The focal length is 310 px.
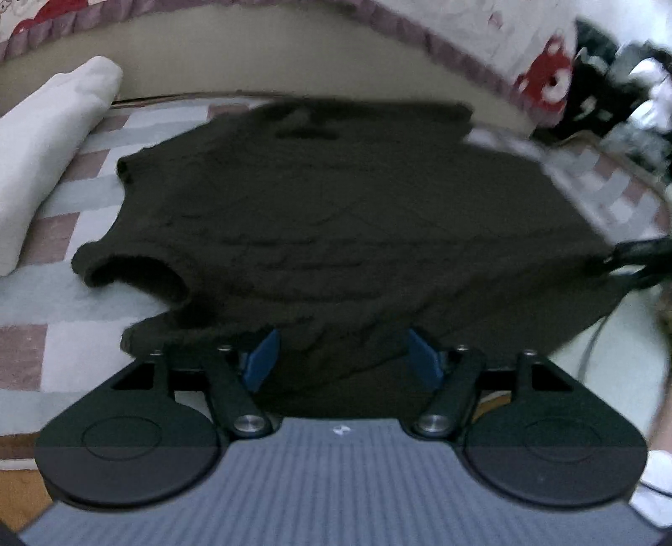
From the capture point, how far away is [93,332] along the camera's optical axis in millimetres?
172

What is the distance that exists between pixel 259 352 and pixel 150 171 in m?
0.284

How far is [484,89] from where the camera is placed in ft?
1.956

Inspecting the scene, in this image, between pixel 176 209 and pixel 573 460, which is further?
pixel 176 209

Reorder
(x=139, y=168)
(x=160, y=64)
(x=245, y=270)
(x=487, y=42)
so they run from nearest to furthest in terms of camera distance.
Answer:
(x=245, y=270), (x=139, y=168), (x=160, y=64), (x=487, y=42)

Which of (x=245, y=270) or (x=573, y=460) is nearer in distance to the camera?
(x=573, y=460)

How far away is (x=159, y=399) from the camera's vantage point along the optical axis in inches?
2.44

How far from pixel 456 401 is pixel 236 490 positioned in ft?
0.181

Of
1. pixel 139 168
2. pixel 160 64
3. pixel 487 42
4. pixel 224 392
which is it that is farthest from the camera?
pixel 487 42

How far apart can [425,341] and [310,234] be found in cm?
16.8

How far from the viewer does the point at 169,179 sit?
273 millimetres

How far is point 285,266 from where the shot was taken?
0.239 metres

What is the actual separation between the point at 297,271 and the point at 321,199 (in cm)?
9.8

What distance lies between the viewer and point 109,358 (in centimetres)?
16.4

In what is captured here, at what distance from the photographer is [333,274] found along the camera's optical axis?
0.243m

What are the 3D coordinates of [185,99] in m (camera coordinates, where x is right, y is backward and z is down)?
(-0.279, -0.442, -0.293)

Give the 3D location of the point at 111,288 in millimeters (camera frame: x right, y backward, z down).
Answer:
(-186, -199, 19)

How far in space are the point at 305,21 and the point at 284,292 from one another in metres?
0.482

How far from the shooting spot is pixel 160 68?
1.292ft

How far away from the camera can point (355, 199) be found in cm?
31.6

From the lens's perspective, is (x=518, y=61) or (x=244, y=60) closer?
(x=244, y=60)

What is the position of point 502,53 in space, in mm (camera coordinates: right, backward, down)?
(369, -518, -486)

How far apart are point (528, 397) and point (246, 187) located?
293 millimetres
